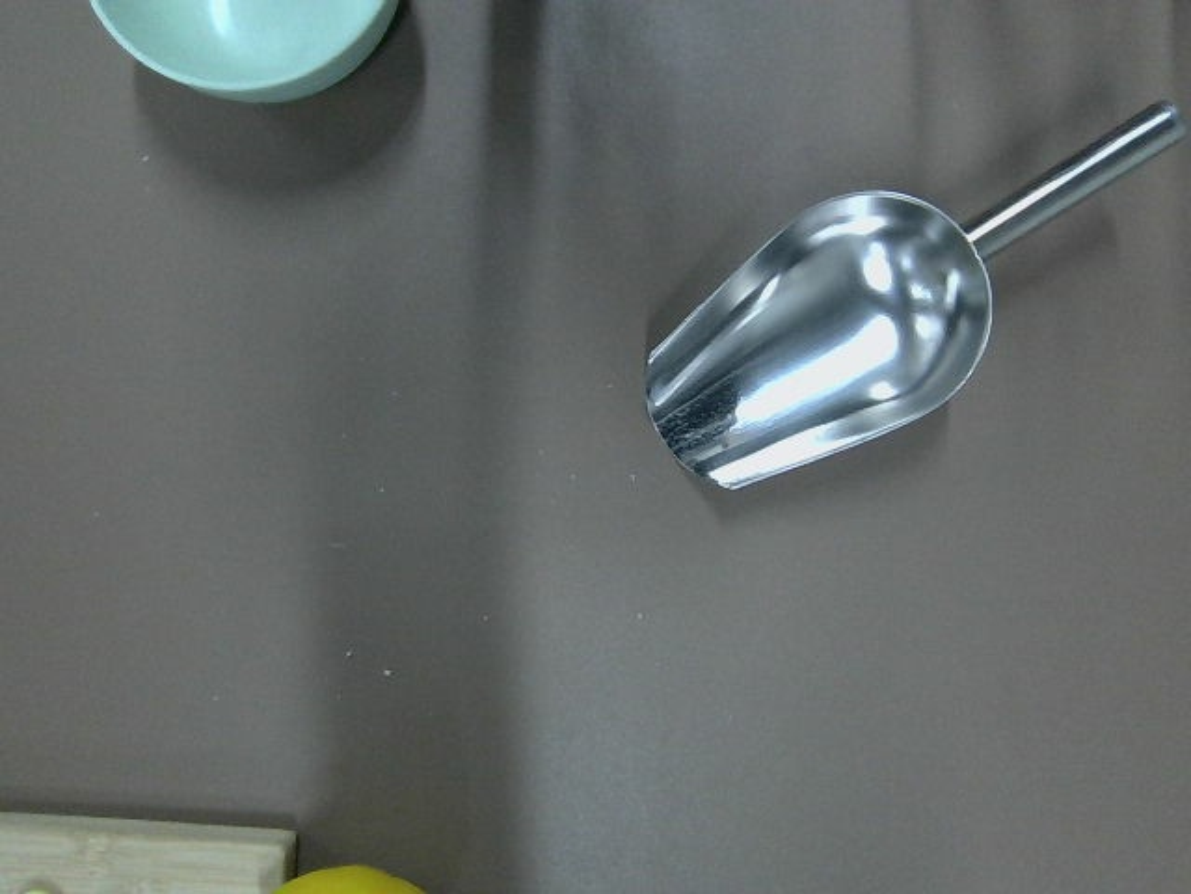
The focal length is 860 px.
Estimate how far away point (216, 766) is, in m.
0.391
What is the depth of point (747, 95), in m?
0.394
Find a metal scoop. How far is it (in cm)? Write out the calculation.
Position in the image: (849, 326)
Opposite edges: (883, 192), (965, 380)
Size in the image = sqrt((965 - 883)**2 + (380 - 192)**2) = 205 px
Actual size ~ 8.5 cm
Distance from the camera = focal length * actual size / size in the image = 860 * 8.5 / 205 = 35.7 cm
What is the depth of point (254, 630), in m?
0.392
